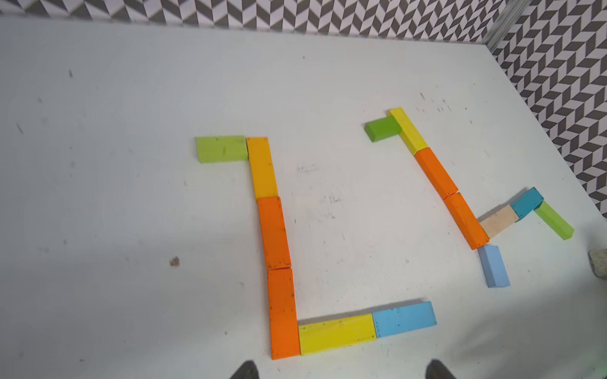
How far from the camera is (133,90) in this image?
1.327 feet

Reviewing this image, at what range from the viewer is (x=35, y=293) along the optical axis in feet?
0.862

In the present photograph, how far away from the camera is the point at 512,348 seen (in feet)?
1.011

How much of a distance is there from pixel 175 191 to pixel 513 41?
0.878 meters

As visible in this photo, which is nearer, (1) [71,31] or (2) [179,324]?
(2) [179,324]

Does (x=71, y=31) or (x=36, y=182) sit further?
(x=71, y=31)

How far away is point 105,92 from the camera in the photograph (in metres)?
0.394

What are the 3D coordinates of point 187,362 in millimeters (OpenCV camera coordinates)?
(-114, 161, 252)

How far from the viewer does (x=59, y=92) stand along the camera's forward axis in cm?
38.1

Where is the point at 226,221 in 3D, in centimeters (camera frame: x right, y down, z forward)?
(-9.4, 4.0, 33.0)

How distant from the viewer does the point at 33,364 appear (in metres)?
0.236

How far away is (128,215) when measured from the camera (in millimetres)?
313

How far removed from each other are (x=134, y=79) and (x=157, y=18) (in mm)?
124

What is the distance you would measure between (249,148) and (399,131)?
26.2 cm

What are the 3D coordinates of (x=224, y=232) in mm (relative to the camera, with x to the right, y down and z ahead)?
(-94, 51, 323)

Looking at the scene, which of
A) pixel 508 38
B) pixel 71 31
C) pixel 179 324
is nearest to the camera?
pixel 179 324

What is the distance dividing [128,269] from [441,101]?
607mm

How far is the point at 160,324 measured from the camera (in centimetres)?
26.5

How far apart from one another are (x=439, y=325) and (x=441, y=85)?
1.604 feet

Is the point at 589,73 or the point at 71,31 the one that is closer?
the point at 71,31

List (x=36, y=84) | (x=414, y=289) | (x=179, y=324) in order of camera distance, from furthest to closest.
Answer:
(x=36, y=84) → (x=414, y=289) → (x=179, y=324)

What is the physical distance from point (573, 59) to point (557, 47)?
0.159 ft

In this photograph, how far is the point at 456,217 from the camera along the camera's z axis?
15.38 inches
